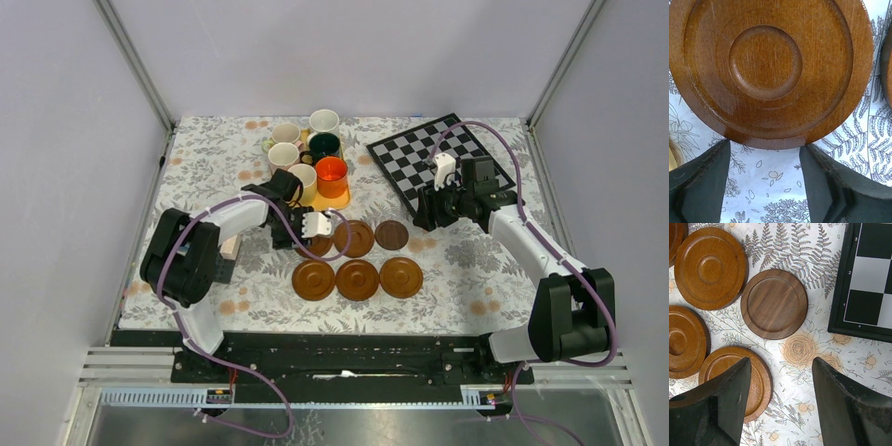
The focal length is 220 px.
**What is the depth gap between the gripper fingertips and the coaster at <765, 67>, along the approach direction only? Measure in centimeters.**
About 1.7 centimetres.

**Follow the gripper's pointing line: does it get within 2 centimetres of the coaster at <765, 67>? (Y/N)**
N.

